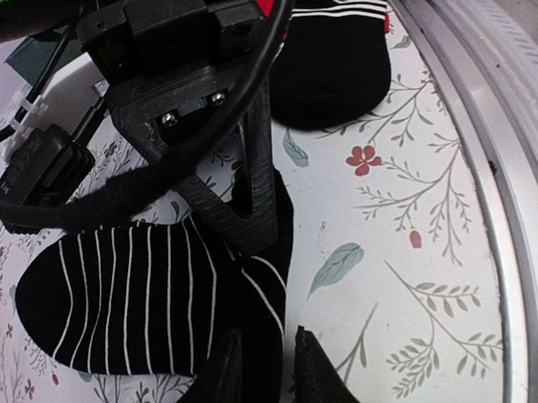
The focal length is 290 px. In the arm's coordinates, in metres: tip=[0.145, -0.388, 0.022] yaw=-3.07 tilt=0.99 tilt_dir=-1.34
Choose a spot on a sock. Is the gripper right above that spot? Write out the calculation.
Sock: pixel (129, 300)
Going straight down, the gripper lands at: (273, 342)
Gap right in the picture: about -0.077 m
Gap up in the picture: about 0.018 m
Picture right, in the arm's axes = (cos(yaw), sin(yaw)) = (cos(-3.07), sin(-3.07)) = (-0.997, -0.072)
Picture up, in the arm's axes = (-sin(yaw), cos(yaw)) = (0.072, -0.997)
Move = gap right * picture right + gap up * picture up = -0.077 * (-0.997, -0.072) + 0.018 * (0.072, -0.997) = (0.078, -0.012) m
New position = tip + move = (0.145, -0.388) + (0.078, -0.012) = (0.223, -0.400) m
Distance to move = sqrt(0.078^2 + (-0.012)^2) = 0.079 m
Lined up (within 0.02 m)? 0.079 >= 0.02, so no
